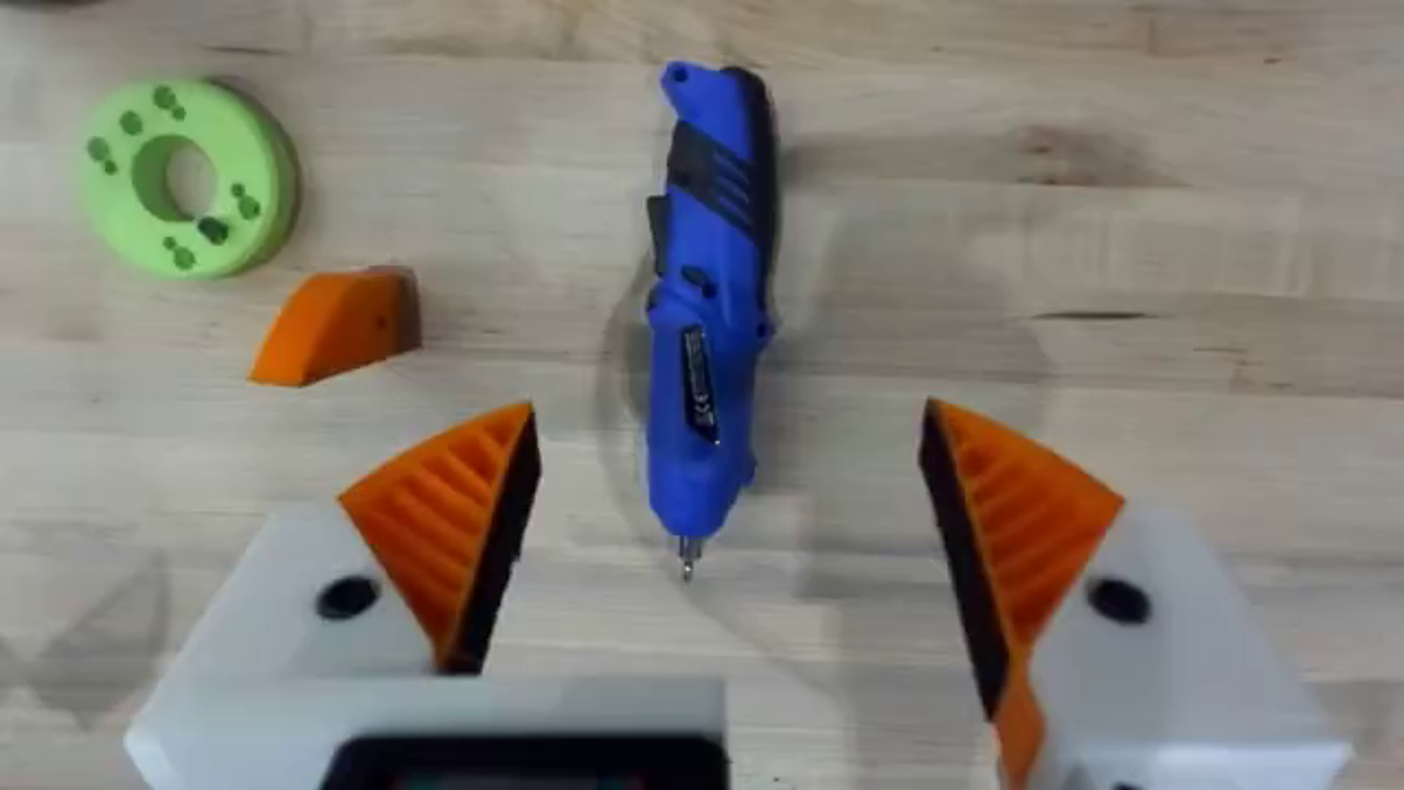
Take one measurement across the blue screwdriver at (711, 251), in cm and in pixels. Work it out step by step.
True size ≈ 19.9 cm
Edge pixels: (706, 541), (715, 71)
Size in pixels = sqrt((715 - 706)^2 + (541 - 71)^2) = 470 px
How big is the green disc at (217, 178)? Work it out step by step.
True size ≈ 9.0 cm
Edge pixels: (82, 178), (297, 178)
Size in pixels = 297 - 82 = 215 px
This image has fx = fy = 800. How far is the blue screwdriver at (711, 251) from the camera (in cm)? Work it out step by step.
Distance = focal length * true size / size in pixels = 800 * 19.9 / 470 = 33.9 cm
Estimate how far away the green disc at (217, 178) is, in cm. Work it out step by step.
Distance = focal length * true size / size in pixels = 800 * 9.0 / 215 = 33.5 cm
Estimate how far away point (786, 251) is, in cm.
37.0
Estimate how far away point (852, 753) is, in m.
0.412
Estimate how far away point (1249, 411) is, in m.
0.376
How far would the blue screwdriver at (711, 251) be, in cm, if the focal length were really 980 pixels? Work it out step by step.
Distance = focal length * true size / size in pixels = 980 * 19.9 / 470 = 41.5 cm
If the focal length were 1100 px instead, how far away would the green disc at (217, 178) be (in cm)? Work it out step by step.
Distance = focal length * true size / size in pixels = 1100 * 9.0 / 215 = 46.0 cm
